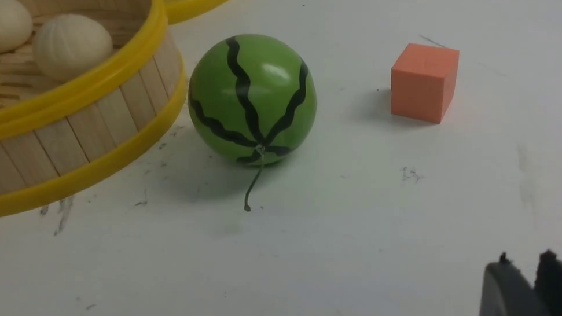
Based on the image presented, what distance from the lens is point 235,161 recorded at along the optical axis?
310mm

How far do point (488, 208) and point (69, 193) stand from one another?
0.812 feet

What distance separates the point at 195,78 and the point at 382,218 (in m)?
0.128

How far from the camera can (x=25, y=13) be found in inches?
17.08

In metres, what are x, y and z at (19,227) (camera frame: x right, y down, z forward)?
(-0.154, 0.042, 0.322)

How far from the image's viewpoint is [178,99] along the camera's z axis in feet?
1.253

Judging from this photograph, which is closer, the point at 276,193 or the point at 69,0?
the point at 276,193

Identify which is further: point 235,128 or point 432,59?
point 432,59

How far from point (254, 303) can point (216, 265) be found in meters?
0.033

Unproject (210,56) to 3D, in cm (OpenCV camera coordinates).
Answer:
(-3.8, -5.5, 29.3)

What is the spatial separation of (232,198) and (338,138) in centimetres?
7.7

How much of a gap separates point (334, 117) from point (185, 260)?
0.136m

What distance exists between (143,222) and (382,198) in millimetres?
137

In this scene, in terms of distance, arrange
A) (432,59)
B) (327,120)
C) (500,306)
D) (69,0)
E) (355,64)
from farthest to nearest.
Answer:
1. (69,0)
2. (355,64)
3. (327,120)
4. (432,59)
5. (500,306)

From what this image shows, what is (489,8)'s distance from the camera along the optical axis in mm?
415

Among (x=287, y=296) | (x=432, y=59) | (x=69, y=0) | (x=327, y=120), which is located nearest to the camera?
(x=287, y=296)

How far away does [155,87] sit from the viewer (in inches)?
13.90

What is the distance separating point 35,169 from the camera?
1.044 feet

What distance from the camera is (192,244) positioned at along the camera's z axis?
0.287 metres

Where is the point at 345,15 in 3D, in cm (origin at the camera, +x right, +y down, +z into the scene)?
(5.5, -12.2, 44.9)

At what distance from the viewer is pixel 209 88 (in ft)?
0.934

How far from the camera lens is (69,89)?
0.305 m

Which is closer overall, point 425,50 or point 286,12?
point 425,50
